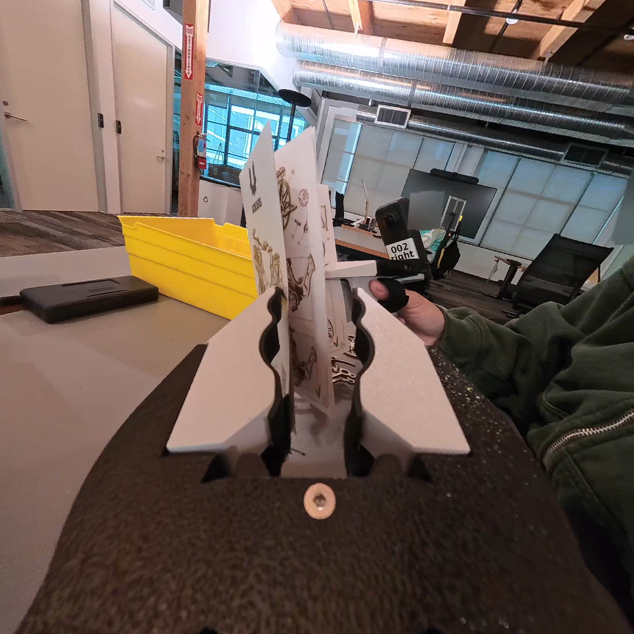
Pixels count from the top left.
Query: Camera distance of the booklet seen at <291, 240>?
A: 72.2 cm
B: 15.1 cm
C: 6.9 cm
D: 33.1 cm
Result: B: 15.1 cm
Query: what depth is pixel <348, 55> at
A: 45.6 cm
B: 189.2 cm
C: 92.8 cm
D: 385.5 cm
Result: D: 385.5 cm
Query: Taking depth into account, what's the distance between the black case seen at <89, 297> and pixel <348, 55>?
A: 970.3 cm
B: 280.7 cm
C: 521.9 cm
Result: C: 521.9 cm
Query: Compute the depth of the black case seen at <89, 297> in camera coordinates.
A: 115.7 cm
B: 60.9 cm
C: 32.1 cm
Result: C: 32.1 cm
Query: how far away is the booklet seen at <291, 240> from the yellow bin seen at <192, 254>
A: 17.3 cm
B: 26.7 cm
Result: B: 26.7 cm
Query: Checking: how far is the grey table seen at <85, 377> from pixel <429, 30>?
A: 905.9 cm
B: 595.7 cm
Result: B: 595.7 cm
Query: What is the depth value of the yellow bin seen at <192, 254>?
A: 54.0 cm
B: 36.4 cm
Result: B: 36.4 cm
